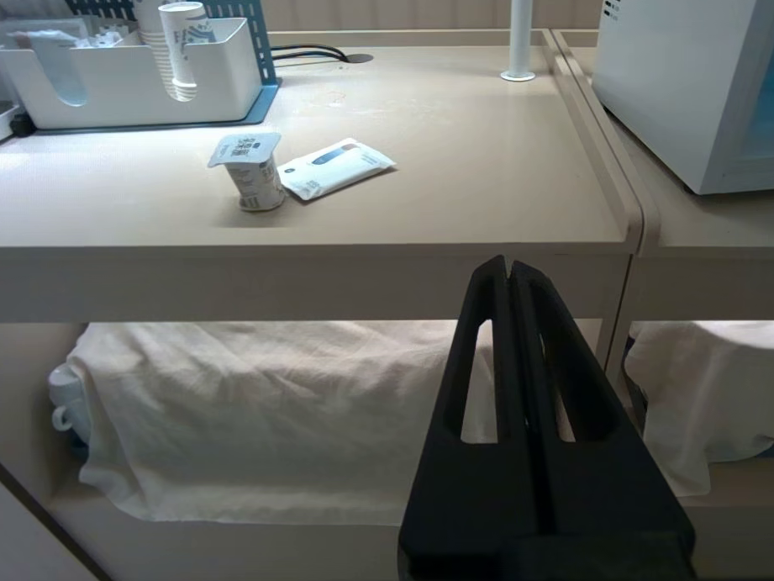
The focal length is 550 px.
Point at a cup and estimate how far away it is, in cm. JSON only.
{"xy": [248, 170], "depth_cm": 52.6}
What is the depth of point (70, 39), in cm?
67.9
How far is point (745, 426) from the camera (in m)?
0.832
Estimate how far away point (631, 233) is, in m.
0.507
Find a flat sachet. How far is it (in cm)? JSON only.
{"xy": [334, 167], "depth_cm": 62.2}
